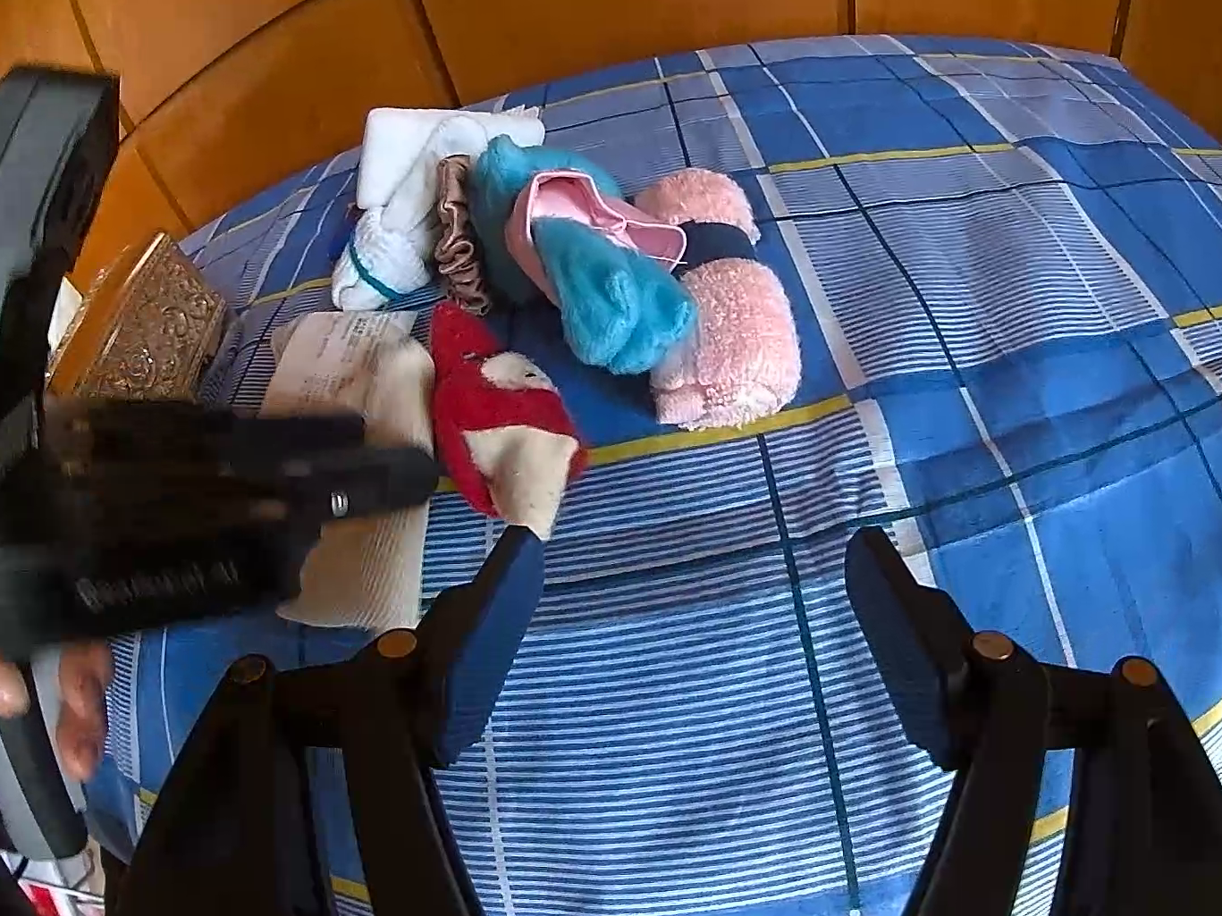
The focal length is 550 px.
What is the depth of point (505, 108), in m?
0.388
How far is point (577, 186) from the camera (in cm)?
16.5
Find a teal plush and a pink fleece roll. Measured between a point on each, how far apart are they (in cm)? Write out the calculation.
Teal plush: pixel (622, 307), depth ≈ 14.7 cm
Pink fleece roll: pixel (737, 372), depth ≈ 16.3 cm
Offset across the image ≈ 3.6 cm
Depth offset = 16.3 − 14.7 = 1.6 cm
Distance = √(offset across the image² + depth offset²) = √(3.6² + 1.6²) = 3.9 cm
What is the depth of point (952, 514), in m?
0.154
